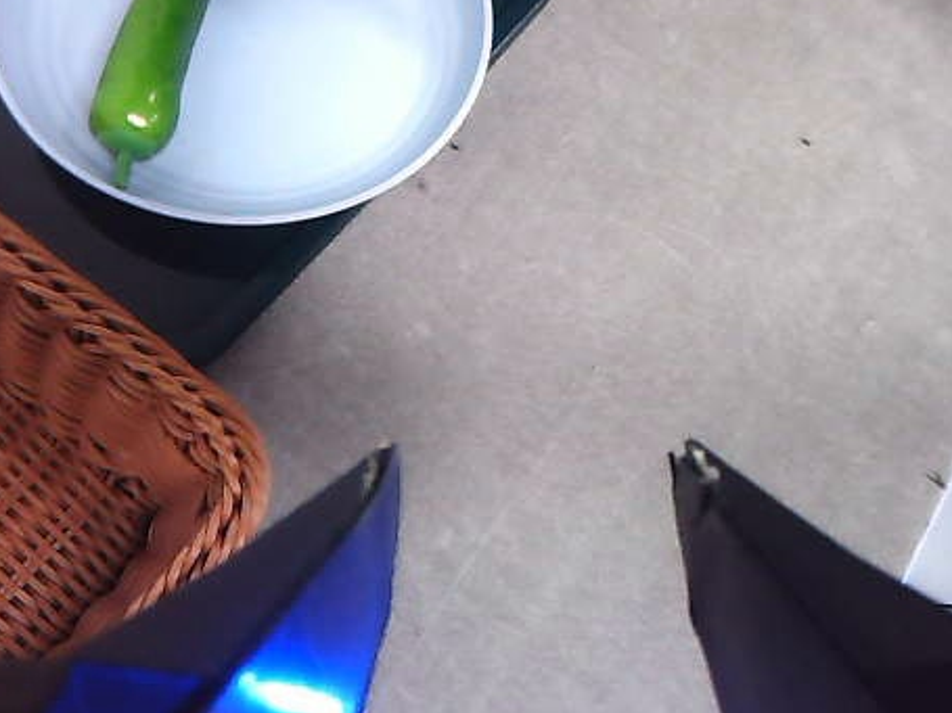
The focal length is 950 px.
**distance camera the basket at pixel 3,431
Report lengths in millimetres. No need to be exact.**
337 mm.

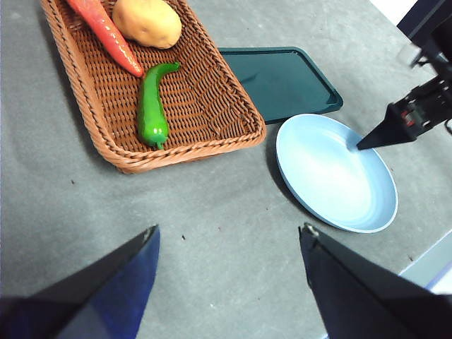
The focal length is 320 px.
**distance camera the pepper at pixel 152,106
Report lengths in millimetres. No need to be exact.**
365 mm.

